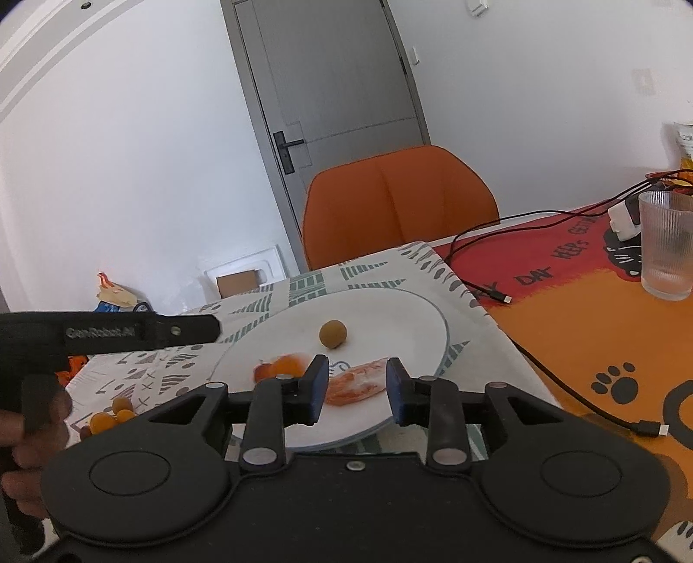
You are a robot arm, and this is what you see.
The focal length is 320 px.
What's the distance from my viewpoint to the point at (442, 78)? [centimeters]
Approx. 118.2 cm
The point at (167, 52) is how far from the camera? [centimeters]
Approx. 122.2 cm
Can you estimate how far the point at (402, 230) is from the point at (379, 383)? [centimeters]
Approx. 61.1 cm
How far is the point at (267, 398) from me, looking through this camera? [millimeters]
Approx. 81 mm
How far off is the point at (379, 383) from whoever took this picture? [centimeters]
Approx. 23.6 cm
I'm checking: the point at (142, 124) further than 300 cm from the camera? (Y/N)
N
